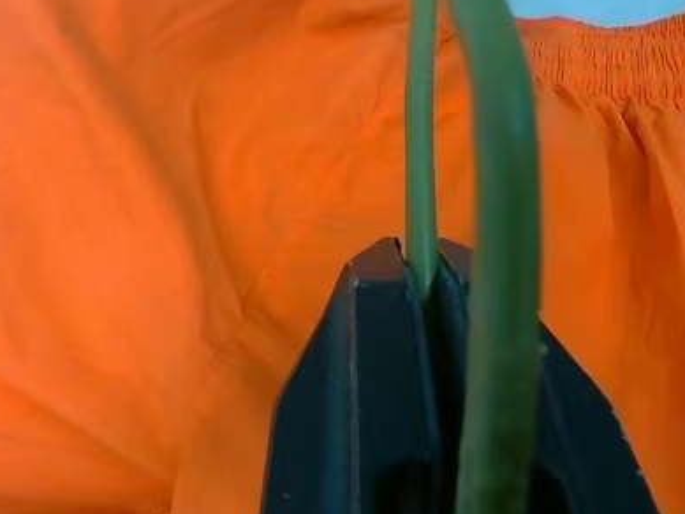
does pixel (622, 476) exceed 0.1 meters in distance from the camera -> no
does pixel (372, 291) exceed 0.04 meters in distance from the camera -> yes
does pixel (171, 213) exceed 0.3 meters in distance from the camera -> no
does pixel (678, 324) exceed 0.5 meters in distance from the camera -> no
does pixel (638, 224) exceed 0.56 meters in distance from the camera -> no
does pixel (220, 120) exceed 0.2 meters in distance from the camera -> yes
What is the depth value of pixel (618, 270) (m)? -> The camera is 0.252 meters from pixel (618, 270).
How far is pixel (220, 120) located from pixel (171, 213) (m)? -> I get 0.049 meters.
